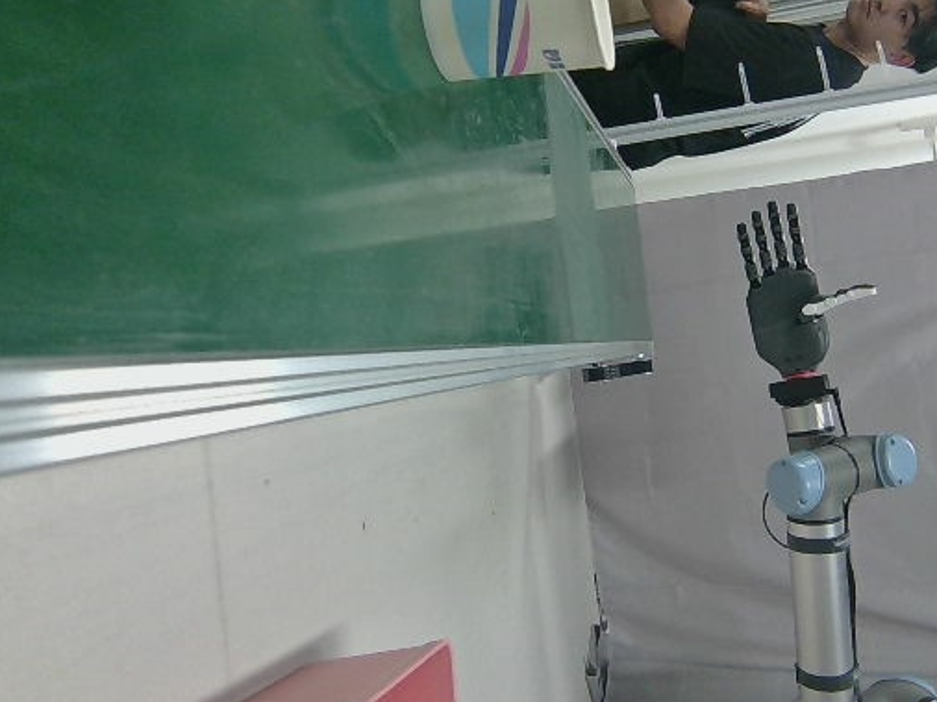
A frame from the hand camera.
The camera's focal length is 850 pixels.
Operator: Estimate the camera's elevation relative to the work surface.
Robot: Approximately 12.7cm
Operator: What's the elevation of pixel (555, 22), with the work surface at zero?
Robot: Approximately 6.3cm
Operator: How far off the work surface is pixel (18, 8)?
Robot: Approximately 0.0cm
